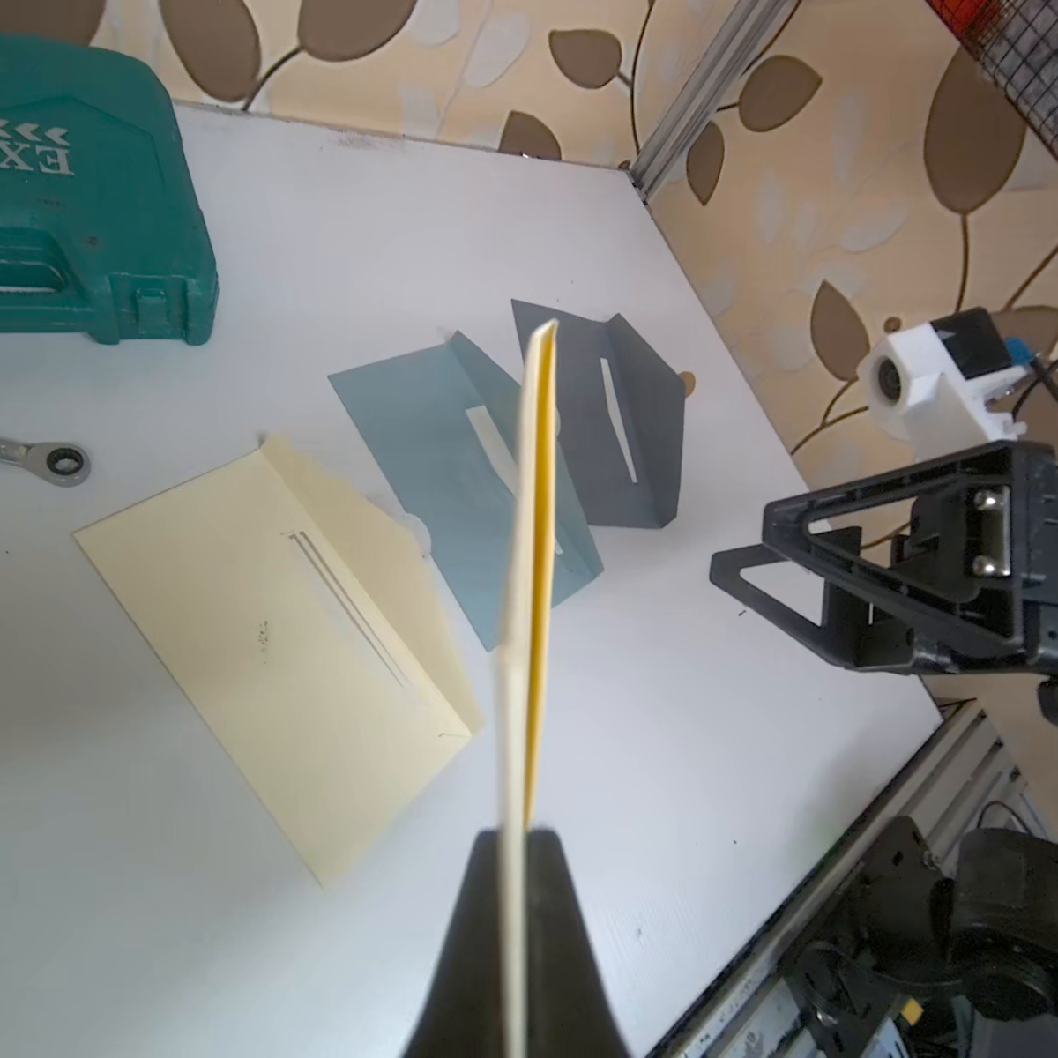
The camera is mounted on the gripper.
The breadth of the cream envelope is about 151 millimeters.
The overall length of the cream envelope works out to 217 millimeters.
